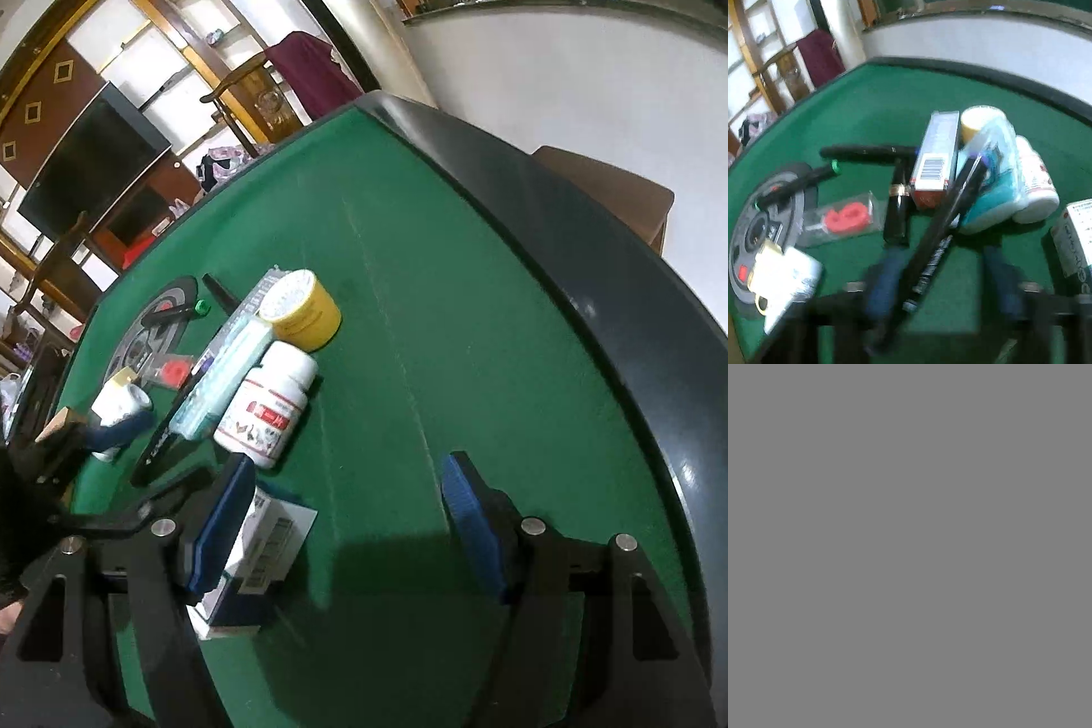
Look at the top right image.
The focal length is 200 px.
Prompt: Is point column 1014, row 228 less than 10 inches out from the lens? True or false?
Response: True

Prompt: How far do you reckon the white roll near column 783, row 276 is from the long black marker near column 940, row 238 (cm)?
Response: About 14.4 centimeters.

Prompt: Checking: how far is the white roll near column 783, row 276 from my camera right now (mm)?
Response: Maybe 135 millimeters.

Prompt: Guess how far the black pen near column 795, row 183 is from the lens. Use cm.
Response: It's roughly 22.8 centimeters from the lens.

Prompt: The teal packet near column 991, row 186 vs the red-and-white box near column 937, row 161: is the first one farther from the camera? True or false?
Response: False

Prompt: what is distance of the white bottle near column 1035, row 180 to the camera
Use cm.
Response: Close to 11.0 centimeters.

